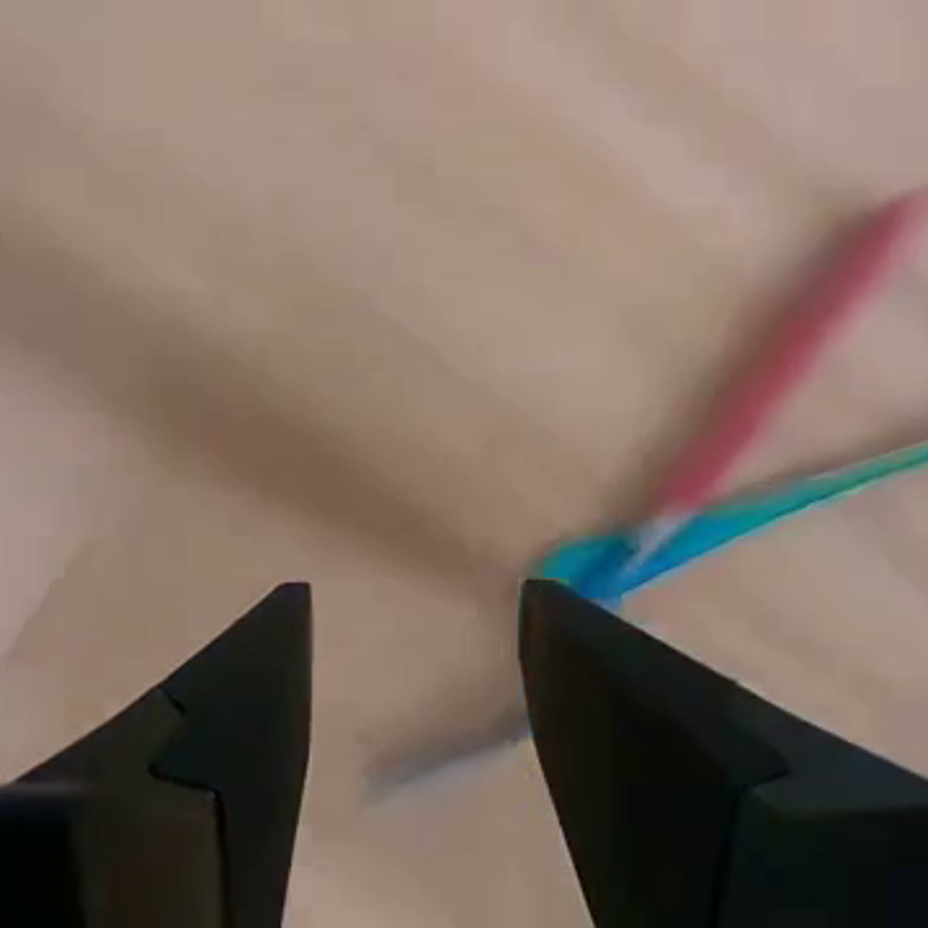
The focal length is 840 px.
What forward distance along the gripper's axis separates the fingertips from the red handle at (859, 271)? 4.6 in.
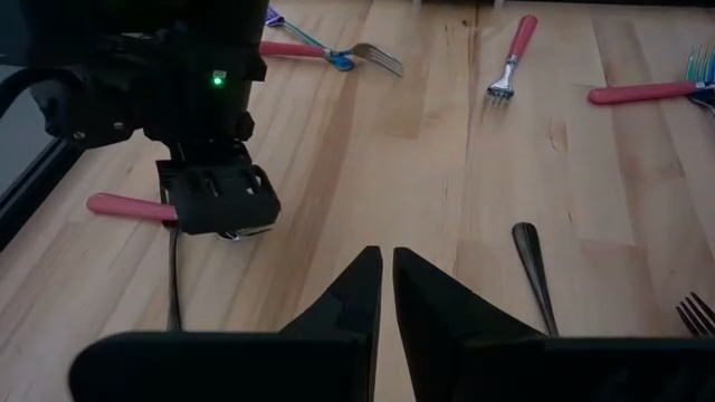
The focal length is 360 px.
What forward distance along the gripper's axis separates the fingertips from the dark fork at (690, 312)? 4.2 in.
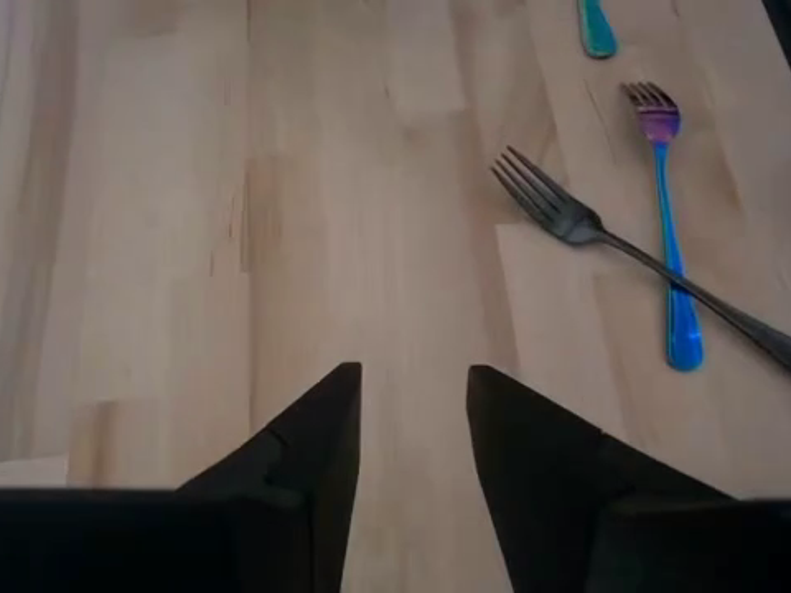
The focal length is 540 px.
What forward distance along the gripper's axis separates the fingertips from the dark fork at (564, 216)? 7.6 in.
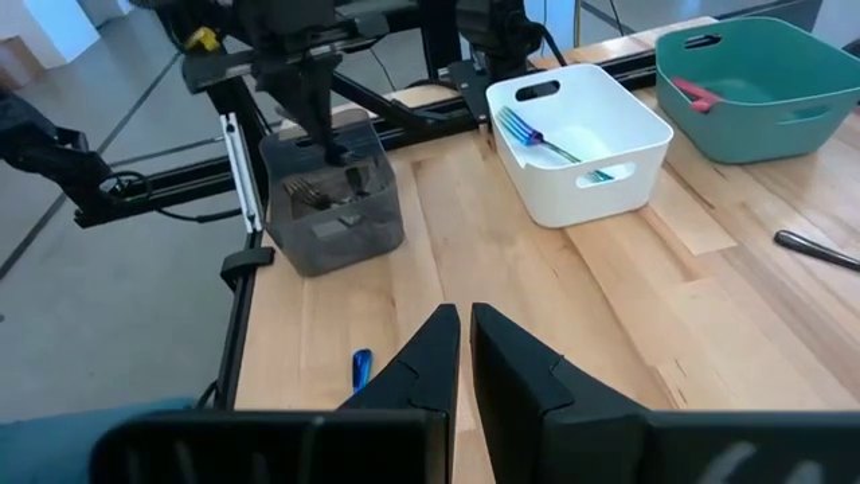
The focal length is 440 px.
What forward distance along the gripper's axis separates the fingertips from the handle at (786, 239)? 10.5 in.
